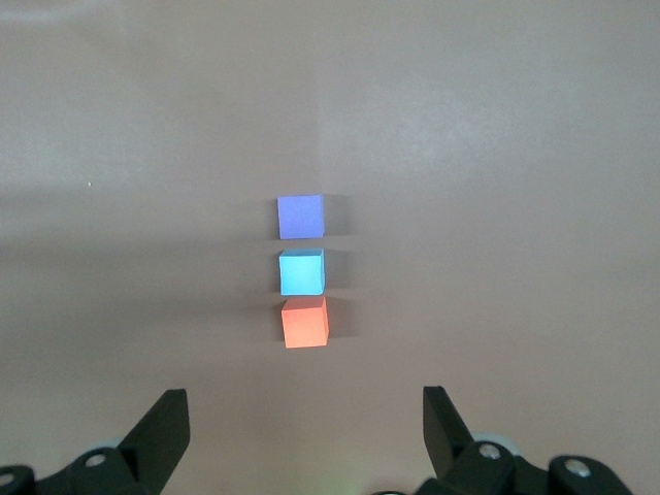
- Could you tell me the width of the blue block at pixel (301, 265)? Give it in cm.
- 6.4 centimetres
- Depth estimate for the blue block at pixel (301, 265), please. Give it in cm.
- 58.6 centimetres
